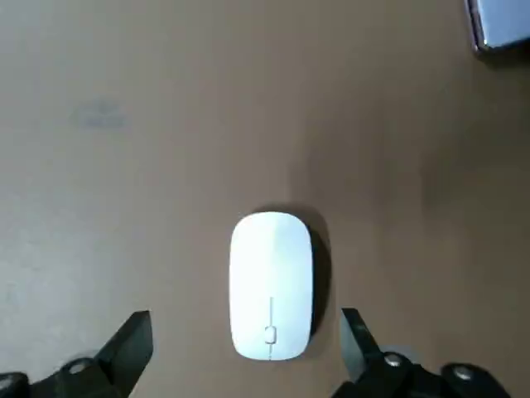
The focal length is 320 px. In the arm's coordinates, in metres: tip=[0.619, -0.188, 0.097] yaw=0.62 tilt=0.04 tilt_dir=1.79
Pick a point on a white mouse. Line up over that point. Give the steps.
White mouse: pixel (271, 253)
Spot straight below the gripper: (252, 271)
Gap right in the picture ≈ 0.013 m
Gap up in the picture ≈ 0.013 m
Picture right, in the arm's axes = (cos(yaw), sin(yaw)) = (cos(0.62), sin(0.62)) = (0.814, 0.581)
Picture up, in the arm's axes = (-sin(yaw), cos(yaw)) = (-0.581, 0.814)
Move = gap right × picture right + gap up × picture up = 0.013 × (0.814, 0.581) + 0.013 × (-0.581, 0.814) = (0.003, 0.018) m
New position = tip + move = (0.619, -0.188) + (0.003, 0.018) = (0.622, -0.170) m
Length of the move = √(0.003² + 0.018²) = 0.018 m
Already lined up (within 0.02 m)? 0.018 < 0.02, so yes
